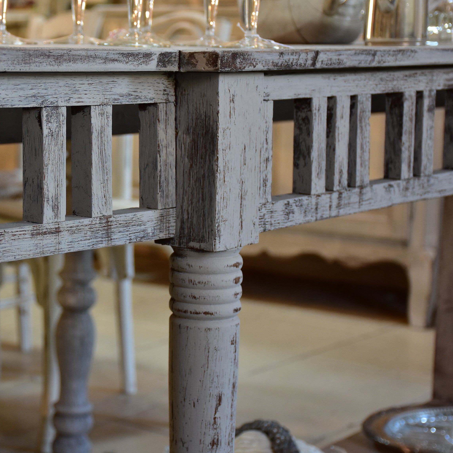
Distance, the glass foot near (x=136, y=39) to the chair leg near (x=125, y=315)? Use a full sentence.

Measured point to point, the glass foot near (x=136, y=39) and the chair leg near (x=125, y=315) are 1.03m apart.

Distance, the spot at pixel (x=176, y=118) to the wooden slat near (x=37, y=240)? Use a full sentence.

Measured point to point, the spot at pixel (x=176, y=118) and the wooden slat near (x=37, y=240) are 0.19m apart.

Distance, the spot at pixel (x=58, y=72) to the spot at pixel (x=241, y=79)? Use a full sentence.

Measured point to point, the spot at pixel (x=58, y=72) and the spot at pixel (x=241, y=79) are 0.19m apart.

